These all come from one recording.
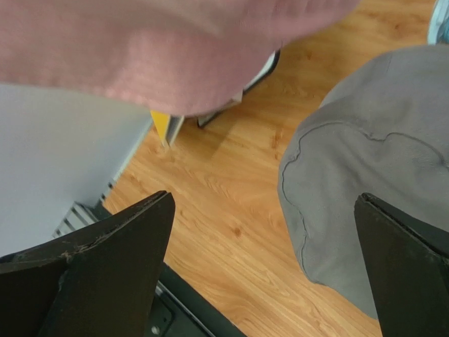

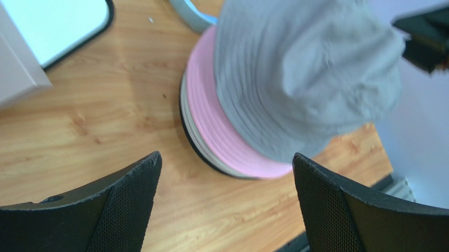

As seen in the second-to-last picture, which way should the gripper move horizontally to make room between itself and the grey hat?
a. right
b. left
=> b
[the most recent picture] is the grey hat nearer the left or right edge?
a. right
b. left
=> a
